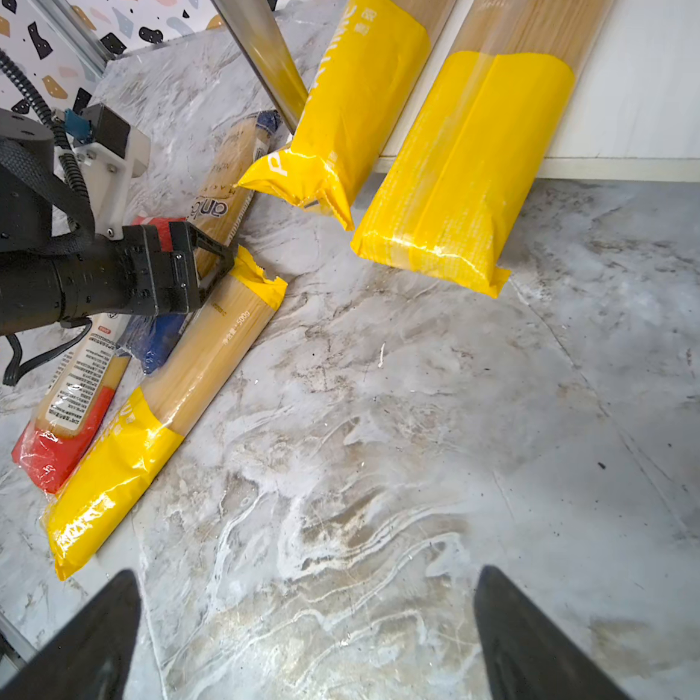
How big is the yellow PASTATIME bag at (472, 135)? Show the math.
Real size ≈ 12.9 cm
Opposite edges: (425, 273), (500, 55)
Size in pixels = √((500 − 425)² + (273 − 55)²) = 231 px
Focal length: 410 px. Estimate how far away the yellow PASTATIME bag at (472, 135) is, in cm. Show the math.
Depth = focal length × real size ÷ size in pixels = 410 × 12.9 ÷ 231 = 22.9 cm
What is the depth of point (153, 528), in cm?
34.4
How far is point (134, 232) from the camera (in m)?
0.306
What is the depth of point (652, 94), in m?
0.218
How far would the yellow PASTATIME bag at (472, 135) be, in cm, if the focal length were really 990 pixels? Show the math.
Depth = focal length × real size ÷ size in pixels = 990 × 12.9 ÷ 231 = 55.3 cm
